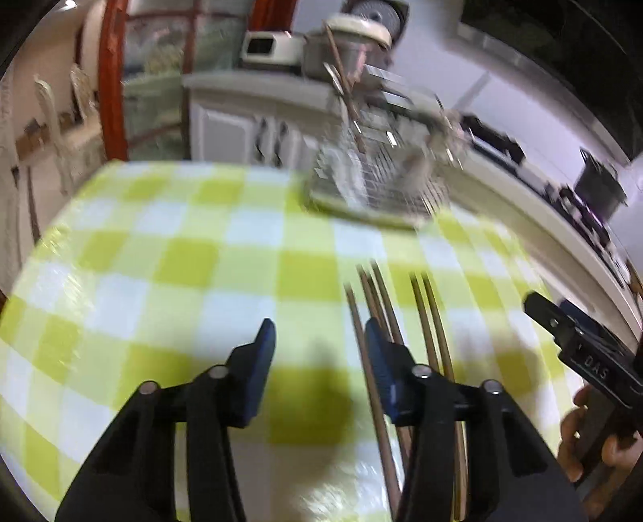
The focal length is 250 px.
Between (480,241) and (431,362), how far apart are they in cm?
26.4

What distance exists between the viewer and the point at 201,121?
655mm

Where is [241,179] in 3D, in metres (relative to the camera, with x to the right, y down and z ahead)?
(-0.107, -0.115, 0.310)

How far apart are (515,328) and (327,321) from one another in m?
0.246

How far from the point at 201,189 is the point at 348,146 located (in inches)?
7.36

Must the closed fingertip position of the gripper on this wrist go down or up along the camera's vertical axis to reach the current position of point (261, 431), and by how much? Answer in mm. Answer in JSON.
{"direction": "down", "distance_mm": 73}

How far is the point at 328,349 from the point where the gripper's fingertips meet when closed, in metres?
0.058

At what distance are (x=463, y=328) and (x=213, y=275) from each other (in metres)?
0.248

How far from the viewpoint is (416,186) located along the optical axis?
0.256 meters

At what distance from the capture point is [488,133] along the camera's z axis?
19.12 inches

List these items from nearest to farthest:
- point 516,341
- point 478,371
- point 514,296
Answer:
1. point 478,371
2. point 516,341
3. point 514,296

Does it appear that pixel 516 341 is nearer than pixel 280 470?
No

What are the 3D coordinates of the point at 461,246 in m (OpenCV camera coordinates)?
(0.206, -0.026, 0.321)

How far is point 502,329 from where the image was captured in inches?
9.10

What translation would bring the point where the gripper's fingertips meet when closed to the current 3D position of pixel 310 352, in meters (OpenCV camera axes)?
(-0.008, 0.031, 0.045)

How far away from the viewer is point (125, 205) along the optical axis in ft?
0.766

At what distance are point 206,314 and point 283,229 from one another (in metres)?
0.123

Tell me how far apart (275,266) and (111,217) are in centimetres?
22.0

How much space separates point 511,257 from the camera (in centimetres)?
34.7

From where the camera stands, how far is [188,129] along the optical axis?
2.541 ft

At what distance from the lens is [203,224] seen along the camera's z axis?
0.240m

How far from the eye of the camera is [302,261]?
0.235 m

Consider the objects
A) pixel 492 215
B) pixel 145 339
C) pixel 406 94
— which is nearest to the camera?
pixel 145 339

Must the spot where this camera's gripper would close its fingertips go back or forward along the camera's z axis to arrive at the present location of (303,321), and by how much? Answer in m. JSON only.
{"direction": "forward", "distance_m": 0.062}

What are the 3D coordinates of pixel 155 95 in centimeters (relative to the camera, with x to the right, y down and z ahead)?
(-117.8, -120.0, 115.5)

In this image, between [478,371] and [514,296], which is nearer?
[478,371]

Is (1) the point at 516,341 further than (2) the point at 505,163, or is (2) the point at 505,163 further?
(2) the point at 505,163
